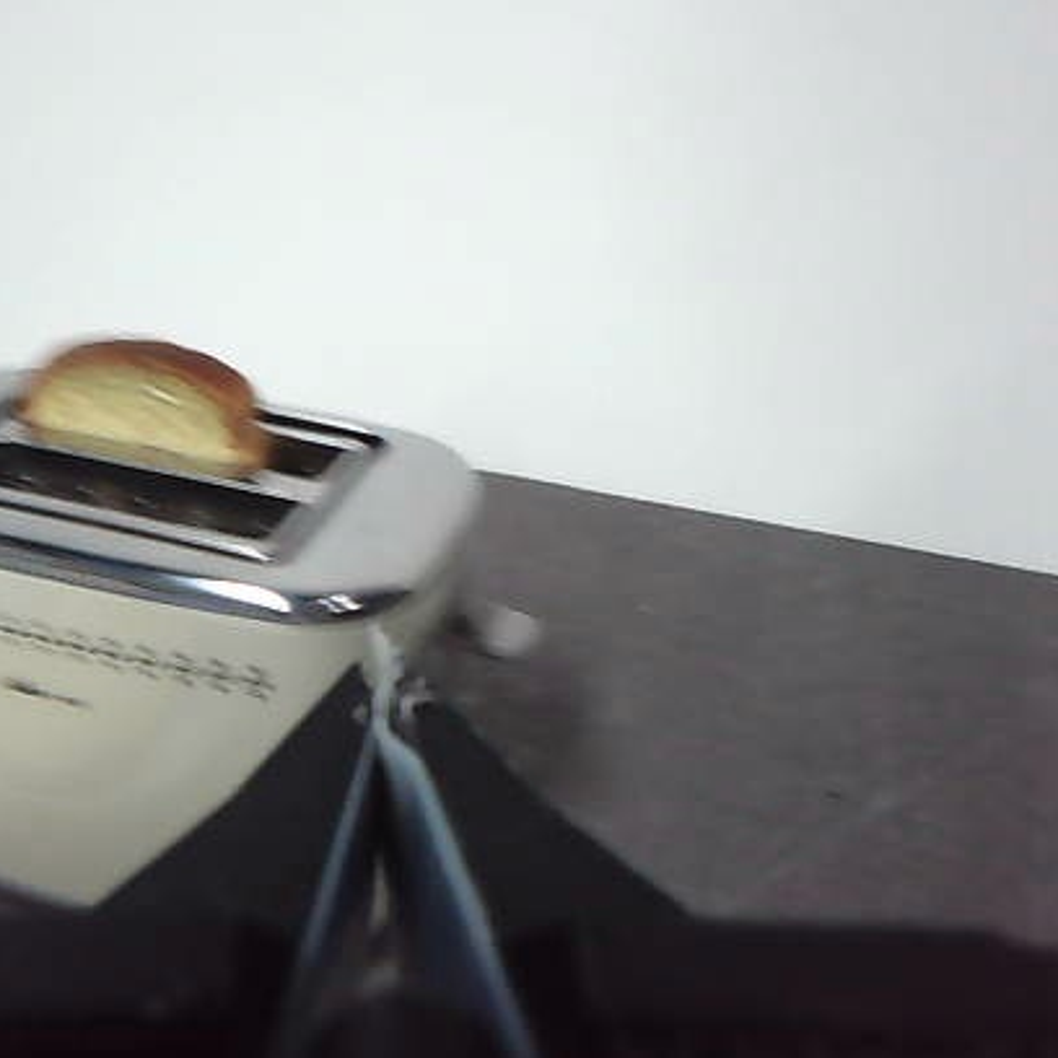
(1) How far is the toaster from me, looking through this camera? Use a full sentence.
Solution: The camera's distance to the toaster comes out to 402 millimetres.
(2) Can the hand, opened 30 millimetres, get around the slice?
Solution: No
(3) Depth to the slice, please. Use a full sentence.
Solution: Along the camera's viewing axis, the slice is 456 millimetres out.
(4) Along its longest axis, how long is the slice? Use a full sentence.
Solution: The estimated length of the slice is 95 millimetres.
(5) Estimate the distance that separates the toaster at pixel (92, 628) and the slice at pixel (143, 403). Tell me briefly.
Solution: Straight-line distance, the toaster to the slice: 98 millimetres.
